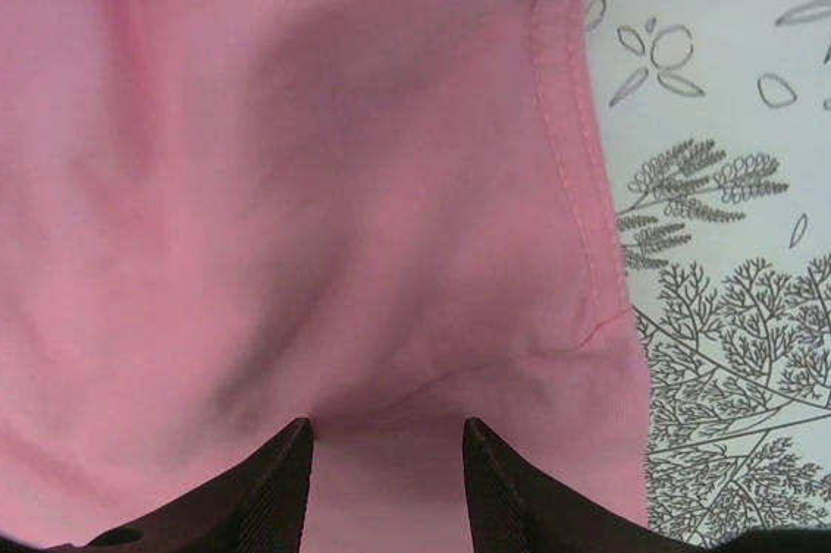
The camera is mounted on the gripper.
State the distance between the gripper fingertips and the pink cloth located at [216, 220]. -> 7 centimeters
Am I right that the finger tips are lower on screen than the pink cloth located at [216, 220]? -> yes
